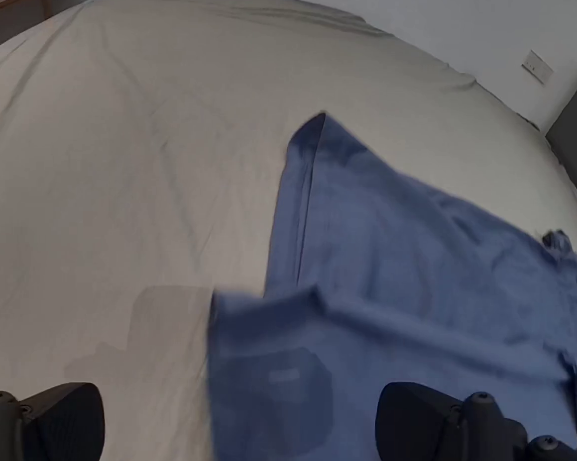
The spot at (x=44, y=221) lies at roughly 16.8 cm from the camera.
The spot at (x=413, y=354) lies at roughly 19.8 cm from the camera.
The spot at (x=196, y=52) lies at roughly 39.0 cm from the camera.
